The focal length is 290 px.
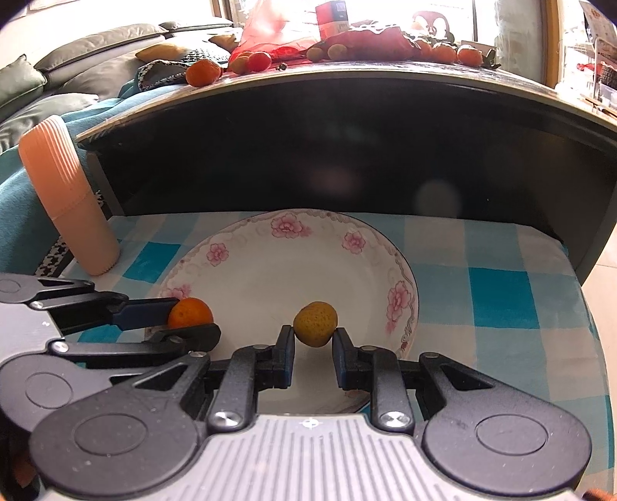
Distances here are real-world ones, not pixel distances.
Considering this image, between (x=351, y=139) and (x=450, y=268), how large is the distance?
129 millimetres

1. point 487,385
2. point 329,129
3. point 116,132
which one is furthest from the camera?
point 116,132

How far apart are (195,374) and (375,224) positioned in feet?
0.686

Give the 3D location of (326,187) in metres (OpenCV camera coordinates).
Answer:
(0.014, -0.072, 0.251)

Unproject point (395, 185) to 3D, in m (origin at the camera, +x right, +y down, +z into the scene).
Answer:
(0.073, -0.071, 0.231)

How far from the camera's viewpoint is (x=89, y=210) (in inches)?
9.16

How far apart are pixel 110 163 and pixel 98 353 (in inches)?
12.45

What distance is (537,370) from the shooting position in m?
0.136

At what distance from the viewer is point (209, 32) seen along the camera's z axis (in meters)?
1.273

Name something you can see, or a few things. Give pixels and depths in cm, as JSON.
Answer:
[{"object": "yellowish fruit", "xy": [315, 323], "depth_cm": 13.8}]

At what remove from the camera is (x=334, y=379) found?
158mm

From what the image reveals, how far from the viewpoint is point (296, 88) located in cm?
18.2

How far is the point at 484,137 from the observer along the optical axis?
0.572ft

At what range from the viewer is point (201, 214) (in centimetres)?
31.3

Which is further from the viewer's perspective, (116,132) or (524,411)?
(116,132)

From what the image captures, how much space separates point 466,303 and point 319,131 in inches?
6.80

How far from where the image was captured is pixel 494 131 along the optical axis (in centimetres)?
16.7
